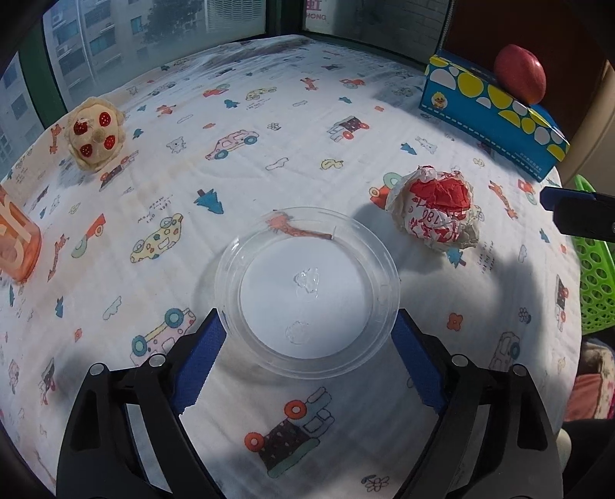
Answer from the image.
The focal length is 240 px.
Report the depth value at the point at column 394, row 428.
Answer: 9.3 cm.
From this vantage point, how far off is the point at column 466, row 80?
Answer: 18.3 cm.
From the camera's point of view, which is nearer: the point at column 286, row 445 or the point at column 312, row 190?
Answer: The point at column 286, row 445.
Is the point at column 319, row 99 nearer the camera than the point at column 439, row 191, or is it the reverse?
Answer: The point at column 439, row 191.
camera to the point at column 393, row 144 distance pls
Answer: 20.8 cm.
Calculate the distance from the point at column 394, row 428 to the point at column 439, row 191.
Answer: 13.4 cm.
How far from the point at column 319, row 99 is the point at column 393, row 144?
Answer: 11.4 cm.
